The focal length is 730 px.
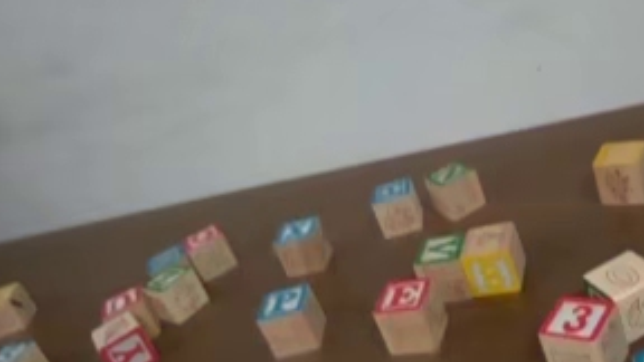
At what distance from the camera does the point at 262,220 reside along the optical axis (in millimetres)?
669

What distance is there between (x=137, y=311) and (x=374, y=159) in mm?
259

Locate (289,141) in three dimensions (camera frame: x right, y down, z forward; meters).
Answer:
(-0.029, -0.038, 0.711)

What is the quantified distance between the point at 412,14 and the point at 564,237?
0.248 m

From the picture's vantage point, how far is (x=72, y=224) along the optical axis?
33.76 inches

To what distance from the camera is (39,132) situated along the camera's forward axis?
80.3 centimetres

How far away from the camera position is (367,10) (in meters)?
0.619

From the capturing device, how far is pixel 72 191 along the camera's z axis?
0.831m

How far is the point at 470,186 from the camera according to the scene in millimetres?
528

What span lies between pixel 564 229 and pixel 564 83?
0.583 feet

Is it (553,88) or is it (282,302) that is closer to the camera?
(282,302)

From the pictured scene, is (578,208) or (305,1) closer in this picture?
(578,208)

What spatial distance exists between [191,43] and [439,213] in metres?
0.296

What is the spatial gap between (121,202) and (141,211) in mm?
24

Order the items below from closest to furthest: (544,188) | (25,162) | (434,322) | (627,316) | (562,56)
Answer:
1. (627,316)
2. (434,322)
3. (544,188)
4. (562,56)
5. (25,162)

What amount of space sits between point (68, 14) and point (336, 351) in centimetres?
44.8

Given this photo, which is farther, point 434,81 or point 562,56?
point 434,81

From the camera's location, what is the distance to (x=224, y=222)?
0.699m

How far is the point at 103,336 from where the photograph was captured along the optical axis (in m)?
0.520

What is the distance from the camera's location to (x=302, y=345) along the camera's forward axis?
1.510 ft

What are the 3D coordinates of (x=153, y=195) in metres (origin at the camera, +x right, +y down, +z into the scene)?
(-0.175, 0.015, 0.800)

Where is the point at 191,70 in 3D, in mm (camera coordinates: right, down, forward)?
(-120, -104, 705)

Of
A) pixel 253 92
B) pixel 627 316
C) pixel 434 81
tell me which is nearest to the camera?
pixel 627 316
